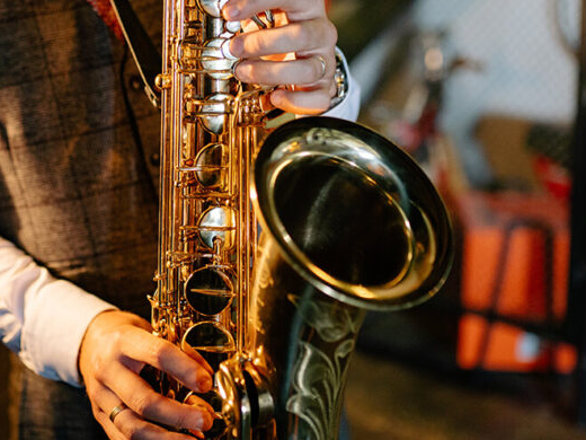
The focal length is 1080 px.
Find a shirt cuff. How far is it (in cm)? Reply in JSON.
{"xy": [58, 330], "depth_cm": 96.5}
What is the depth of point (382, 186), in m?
0.955
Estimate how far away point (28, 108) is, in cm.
100.8
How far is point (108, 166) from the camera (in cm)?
102.6
